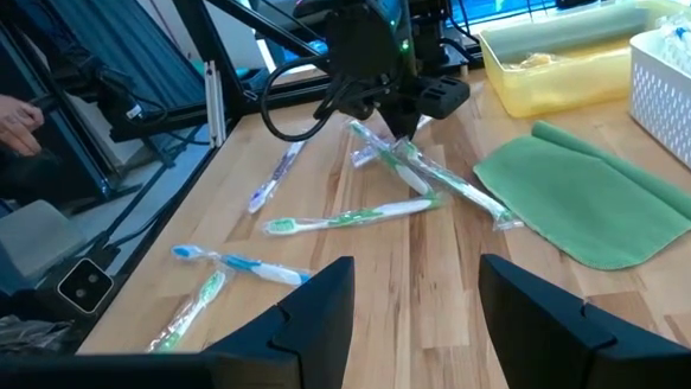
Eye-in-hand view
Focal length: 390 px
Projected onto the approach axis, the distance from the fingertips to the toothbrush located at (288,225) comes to 29.0 centimetres.
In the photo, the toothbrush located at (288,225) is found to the left of the gripper.
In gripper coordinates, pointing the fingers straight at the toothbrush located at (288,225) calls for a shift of 11.9 centimetres to the left and 11.7 centimetres down.
